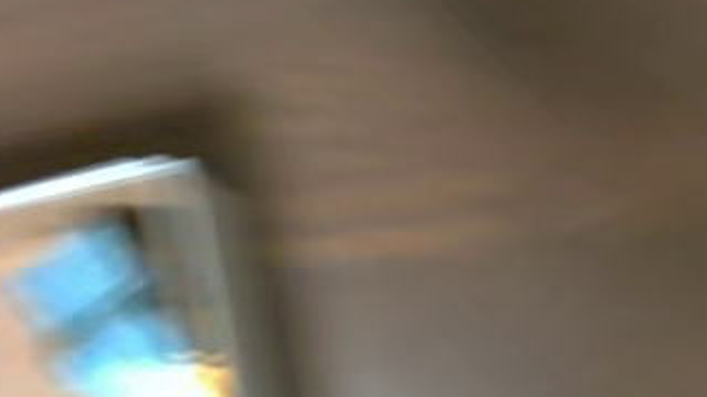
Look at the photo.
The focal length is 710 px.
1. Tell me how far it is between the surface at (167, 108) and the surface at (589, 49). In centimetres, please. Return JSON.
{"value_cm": 23.5}
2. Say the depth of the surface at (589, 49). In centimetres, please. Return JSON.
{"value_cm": 38.9}
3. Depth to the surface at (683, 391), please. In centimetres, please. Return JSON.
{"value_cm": 35.4}
